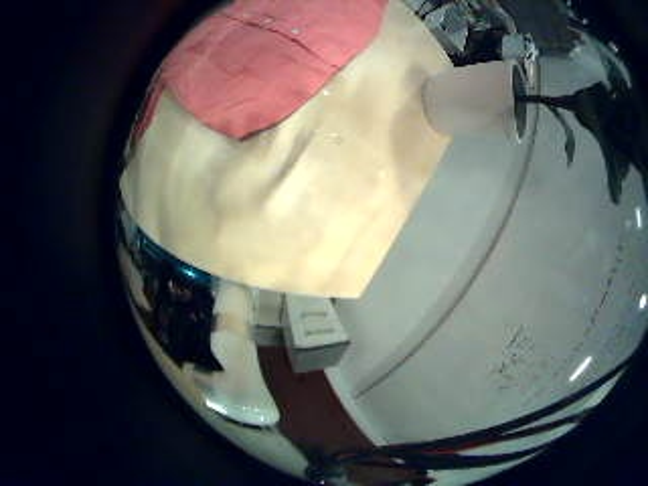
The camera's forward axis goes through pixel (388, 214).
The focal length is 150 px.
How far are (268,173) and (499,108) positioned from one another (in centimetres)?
40.6

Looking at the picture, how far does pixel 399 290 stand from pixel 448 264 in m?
0.337

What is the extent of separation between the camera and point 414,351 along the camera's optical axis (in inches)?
25.76

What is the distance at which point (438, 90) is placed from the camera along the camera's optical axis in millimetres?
263

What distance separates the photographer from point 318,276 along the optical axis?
328 millimetres

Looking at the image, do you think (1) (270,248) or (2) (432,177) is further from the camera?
(2) (432,177)

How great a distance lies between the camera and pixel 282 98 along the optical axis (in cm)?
16.3

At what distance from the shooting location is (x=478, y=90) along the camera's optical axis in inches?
7.82

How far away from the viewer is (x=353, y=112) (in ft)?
0.795

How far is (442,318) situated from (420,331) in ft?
0.498

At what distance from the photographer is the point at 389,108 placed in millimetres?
276

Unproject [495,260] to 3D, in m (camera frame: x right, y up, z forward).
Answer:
(0.482, -0.209, 0.585)

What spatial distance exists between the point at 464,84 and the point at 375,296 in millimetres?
1119

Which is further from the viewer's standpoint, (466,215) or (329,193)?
(466,215)

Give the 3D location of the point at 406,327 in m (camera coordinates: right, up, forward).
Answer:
(0.099, -0.651, 0.746)

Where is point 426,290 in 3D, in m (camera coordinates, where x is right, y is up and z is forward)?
(0.202, -0.413, 0.754)

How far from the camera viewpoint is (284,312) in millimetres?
897

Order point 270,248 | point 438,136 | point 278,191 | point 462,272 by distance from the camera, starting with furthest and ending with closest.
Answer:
point 462,272 > point 438,136 > point 270,248 > point 278,191

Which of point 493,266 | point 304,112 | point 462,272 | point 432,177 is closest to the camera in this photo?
point 304,112

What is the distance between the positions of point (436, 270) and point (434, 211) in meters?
0.331

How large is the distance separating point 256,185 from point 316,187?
10.7 centimetres

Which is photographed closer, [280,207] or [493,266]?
[280,207]

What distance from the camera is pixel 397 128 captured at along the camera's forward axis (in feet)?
1.004
